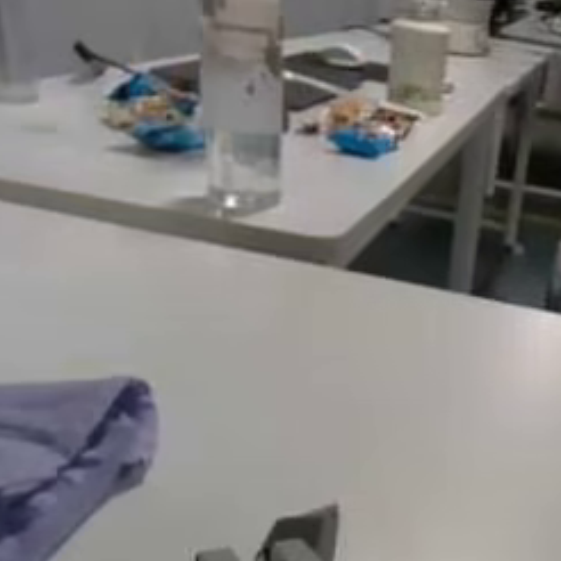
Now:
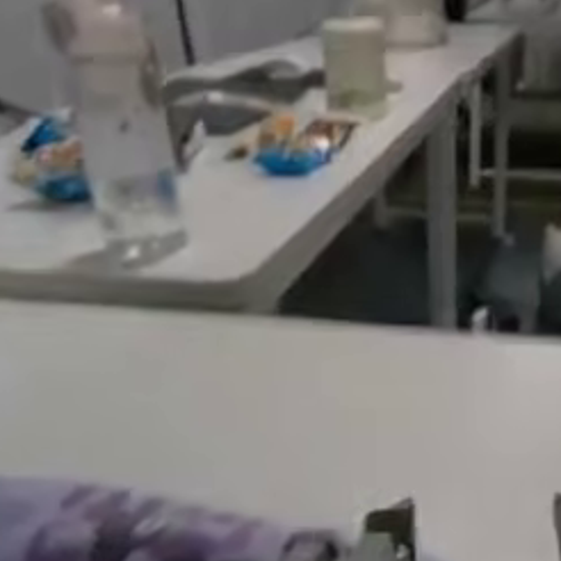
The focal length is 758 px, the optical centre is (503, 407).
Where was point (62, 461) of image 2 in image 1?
[206, 363]
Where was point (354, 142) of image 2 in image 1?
[414, 134]
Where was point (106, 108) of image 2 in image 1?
[236, 71]
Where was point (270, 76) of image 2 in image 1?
[328, 61]
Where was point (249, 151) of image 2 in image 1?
[321, 128]
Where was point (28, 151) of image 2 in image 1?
[119, 100]
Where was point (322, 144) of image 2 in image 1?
[389, 132]
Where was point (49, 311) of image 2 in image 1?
[167, 242]
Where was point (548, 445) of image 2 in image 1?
out of view
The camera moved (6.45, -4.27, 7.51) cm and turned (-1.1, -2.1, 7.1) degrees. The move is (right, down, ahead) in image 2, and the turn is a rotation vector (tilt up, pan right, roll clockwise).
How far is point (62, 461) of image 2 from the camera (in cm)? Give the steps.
Match in image 1: (206, 363)
Lens distortion: small
With the camera's turn undone = (206, 363) rotated by (1.1, 2.1, -7.1) degrees = (233, 384)
Disparity in x = 233 - 62 = 171 px
Pixels from centre = 233 - 503 = -270 px
Depth = (focal length * move right - pixels from centre * move ahead) / disparity = (758 * 6.45 - (-270) * 7.51) / 171 = (4889.1 - (-2027.7)) / 171 = 6916.8 / 171 = 40.4 cm
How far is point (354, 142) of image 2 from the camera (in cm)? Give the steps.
Match in image 1: (414, 134)
Lens distortion: small
With the camera's turn undone = (414, 134) rotated by (1.1, 2.1, -7.1) degrees = (407, 130)
Disparity in x = 407 - 354 = 53 px
Pixels from centre = 407 - 503 = -96 px
Depth = (focal length * move right - pixels from centre * move ahead) / disparity = (758 * 6.45 - (-96) * 7.51) / 53 = (4889.1 - (-720.96)) / 53 = 5610.06 / 53 = 105.9 cm
